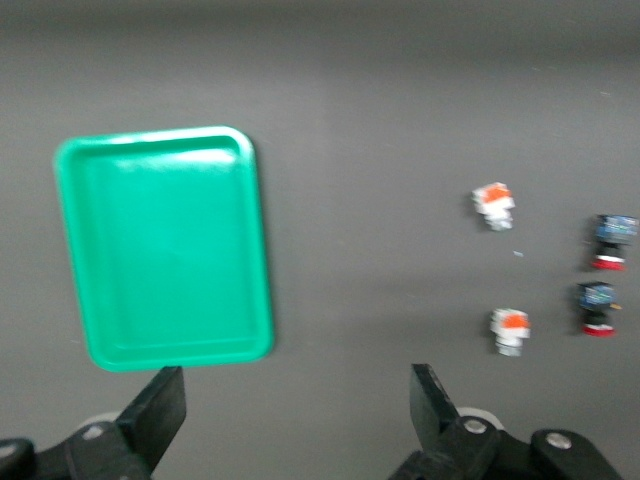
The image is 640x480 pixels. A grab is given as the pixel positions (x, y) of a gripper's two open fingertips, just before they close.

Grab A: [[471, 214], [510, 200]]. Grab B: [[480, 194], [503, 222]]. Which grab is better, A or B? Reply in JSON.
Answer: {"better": "A", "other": "too_narrow"}

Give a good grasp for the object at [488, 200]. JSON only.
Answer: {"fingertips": [[464, 215], [516, 194]]}

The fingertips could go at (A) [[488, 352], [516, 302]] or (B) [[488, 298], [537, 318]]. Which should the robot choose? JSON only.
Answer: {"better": "A", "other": "slips"}

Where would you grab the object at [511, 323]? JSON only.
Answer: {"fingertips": [[478, 318], [527, 338]]}

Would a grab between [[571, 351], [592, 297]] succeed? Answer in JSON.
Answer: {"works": false, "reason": "finger_hits_object"}

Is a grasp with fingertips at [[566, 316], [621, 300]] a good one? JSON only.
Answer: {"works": true}

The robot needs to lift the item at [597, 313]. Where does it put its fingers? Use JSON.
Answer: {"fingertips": [[579, 333], [596, 276]]}

